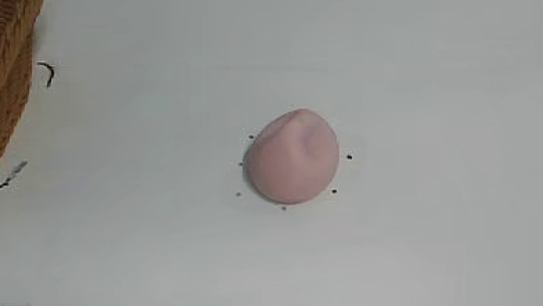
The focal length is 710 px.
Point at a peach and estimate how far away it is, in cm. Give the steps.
Position in the image: (292, 154)
Opposite edges: (255, 190), (332, 129)
Apparent size = √((332 − 255)² + (190 − 129)²) = 98 px
Physical size ≈ 6.7 cm
Distance = focal length × physical size ÷ apparent size = 710 × 6.7 ÷ 98 = 48.5 cm
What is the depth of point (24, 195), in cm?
49.8
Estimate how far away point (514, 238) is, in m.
0.46
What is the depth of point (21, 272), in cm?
45.3
